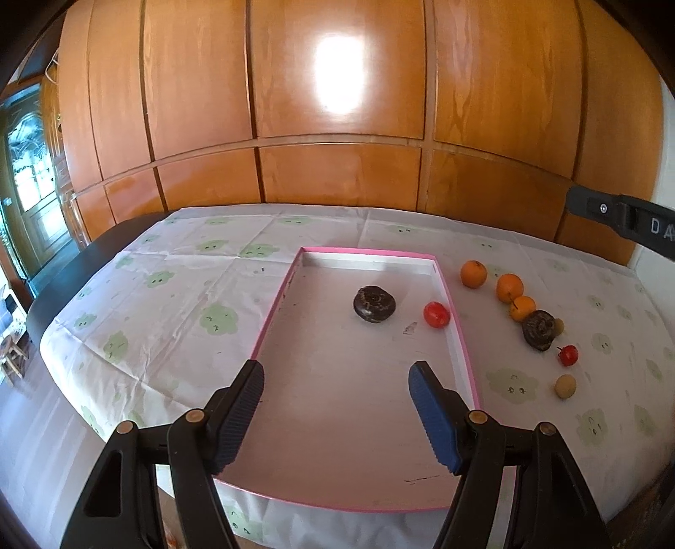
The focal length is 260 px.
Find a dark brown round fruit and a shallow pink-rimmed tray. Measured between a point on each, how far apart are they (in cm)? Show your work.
Dark brown round fruit: pixel (373, 303), depth ≈ 27.1 cm
Shallow pink-rimmed tray: pixel (336, 435), depth ≈ 18.8 cm
Offset across the image ≈ 11.1 cm
Depth offset = 27.1 − 18.8 = 8.3 cm
Straight-line distance = √(offset across the image² + depth offset²) = √(11.1² + 8.3²) = 13.9 cm
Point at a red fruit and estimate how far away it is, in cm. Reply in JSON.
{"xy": [437, 315], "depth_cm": 26.2}
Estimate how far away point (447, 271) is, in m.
0.37
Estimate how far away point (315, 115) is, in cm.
46.1
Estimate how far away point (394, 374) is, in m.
0.23
